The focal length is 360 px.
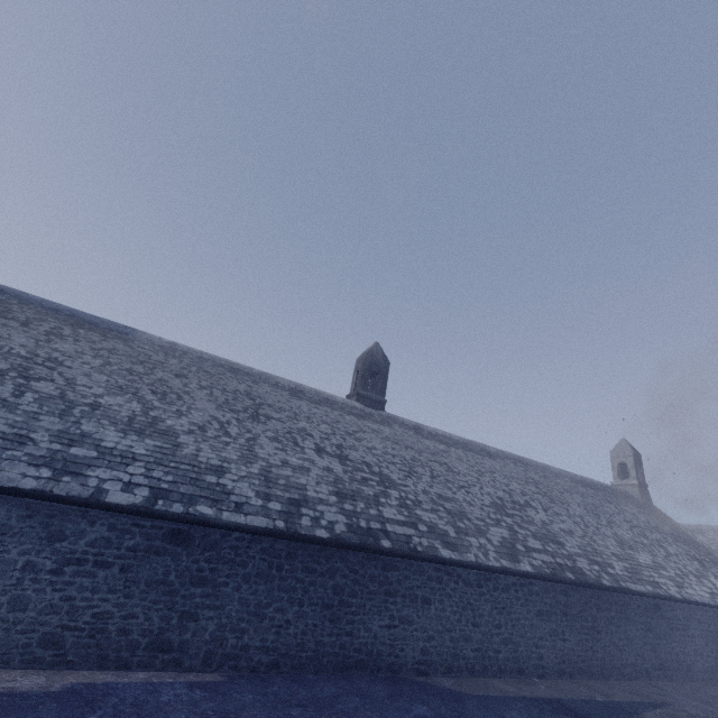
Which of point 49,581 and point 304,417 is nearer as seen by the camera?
point 49,581

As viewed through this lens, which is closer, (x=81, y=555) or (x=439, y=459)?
(x=81, y=555)

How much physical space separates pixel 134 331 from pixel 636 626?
23.1 meters

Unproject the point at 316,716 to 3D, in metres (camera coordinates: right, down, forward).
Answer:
(-0.79, 6.69, 6.72)

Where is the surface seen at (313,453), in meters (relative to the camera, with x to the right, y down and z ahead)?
(-1.61, 3.36, 12.73)

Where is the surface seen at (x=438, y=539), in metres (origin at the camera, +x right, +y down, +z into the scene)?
(2.55, 5.80, 11.55)

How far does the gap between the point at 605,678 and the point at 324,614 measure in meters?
11.0

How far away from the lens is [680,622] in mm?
15195

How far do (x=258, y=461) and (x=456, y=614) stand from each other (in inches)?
292

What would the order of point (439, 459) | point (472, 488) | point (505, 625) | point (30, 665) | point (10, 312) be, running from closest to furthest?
point (30, 665) < point (505, 625) < point (10, 312) < point (472, 488) < point (439, 459)

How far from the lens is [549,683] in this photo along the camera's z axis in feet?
36.0

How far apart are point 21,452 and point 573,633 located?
17.1 m

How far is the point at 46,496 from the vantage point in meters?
7.20

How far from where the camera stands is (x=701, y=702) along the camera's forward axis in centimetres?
1188

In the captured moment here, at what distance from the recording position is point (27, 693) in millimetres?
5793

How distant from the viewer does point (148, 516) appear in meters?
7.86

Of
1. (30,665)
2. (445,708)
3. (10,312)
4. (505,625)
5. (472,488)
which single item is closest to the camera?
(30,665)

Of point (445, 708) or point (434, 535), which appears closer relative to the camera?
point (445, 708)

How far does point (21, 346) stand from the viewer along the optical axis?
35.3 feet

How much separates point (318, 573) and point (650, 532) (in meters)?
22.1

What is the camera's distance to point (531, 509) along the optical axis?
54.7 ft

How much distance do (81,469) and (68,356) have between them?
16.8ft

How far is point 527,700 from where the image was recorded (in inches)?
368
